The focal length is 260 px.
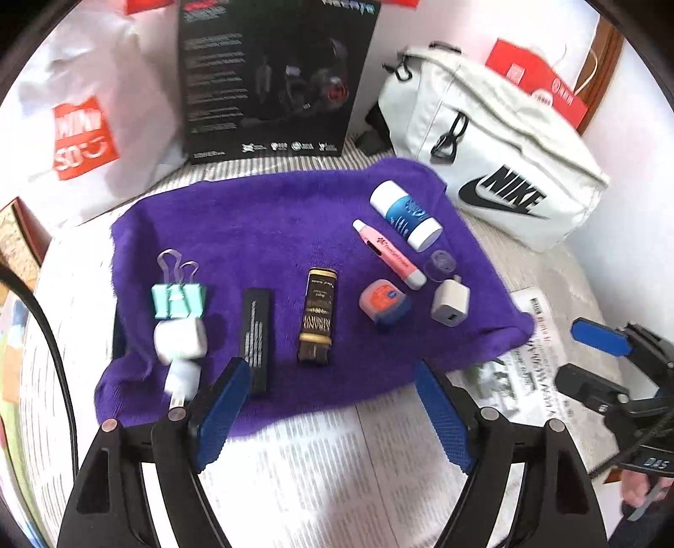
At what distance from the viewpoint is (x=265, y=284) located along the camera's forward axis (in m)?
0.207

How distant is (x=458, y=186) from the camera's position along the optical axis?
0.905 ft

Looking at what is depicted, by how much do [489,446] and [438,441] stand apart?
14.0 centimetres

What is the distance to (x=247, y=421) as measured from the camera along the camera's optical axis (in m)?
0.149

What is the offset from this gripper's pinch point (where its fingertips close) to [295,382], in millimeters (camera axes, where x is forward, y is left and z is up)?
(42, 26, -28)

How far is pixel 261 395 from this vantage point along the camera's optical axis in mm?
161

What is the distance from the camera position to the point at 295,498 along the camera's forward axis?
0.134m

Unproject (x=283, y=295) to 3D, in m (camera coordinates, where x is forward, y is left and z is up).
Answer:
(0.204, 0.040, -0.002)

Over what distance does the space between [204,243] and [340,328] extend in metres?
0.145

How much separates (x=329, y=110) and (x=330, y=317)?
0.826 feet

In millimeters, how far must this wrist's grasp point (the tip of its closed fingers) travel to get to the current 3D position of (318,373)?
53

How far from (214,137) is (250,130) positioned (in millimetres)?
46

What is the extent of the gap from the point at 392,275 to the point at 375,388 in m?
0.104

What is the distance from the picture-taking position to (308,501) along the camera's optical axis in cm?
13.4

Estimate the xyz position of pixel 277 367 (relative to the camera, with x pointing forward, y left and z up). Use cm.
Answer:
(17.5, 3.9, -5.3)

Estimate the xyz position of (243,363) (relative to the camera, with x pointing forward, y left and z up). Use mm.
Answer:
(104, 38, -30)

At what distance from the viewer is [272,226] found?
0.238 meters

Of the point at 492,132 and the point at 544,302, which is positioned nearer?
the point at 492,132

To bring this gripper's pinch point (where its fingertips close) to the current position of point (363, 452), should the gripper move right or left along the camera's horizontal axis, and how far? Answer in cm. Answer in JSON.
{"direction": "right", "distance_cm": 2.2}

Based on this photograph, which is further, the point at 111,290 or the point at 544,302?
the point at 544,302

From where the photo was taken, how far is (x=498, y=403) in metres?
0.189

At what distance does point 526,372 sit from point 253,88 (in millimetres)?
427

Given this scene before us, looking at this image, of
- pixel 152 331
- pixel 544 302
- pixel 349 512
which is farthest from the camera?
pixel 544 302

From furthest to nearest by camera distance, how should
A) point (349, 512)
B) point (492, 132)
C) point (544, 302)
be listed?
point (544, 302) > point (492, 132) > point (349, 512)

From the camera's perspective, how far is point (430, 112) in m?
0.229

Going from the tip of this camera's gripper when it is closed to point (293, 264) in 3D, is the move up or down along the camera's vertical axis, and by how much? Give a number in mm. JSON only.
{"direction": "up", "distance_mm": 60}

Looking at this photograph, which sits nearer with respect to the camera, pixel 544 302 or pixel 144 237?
pixel 144 237
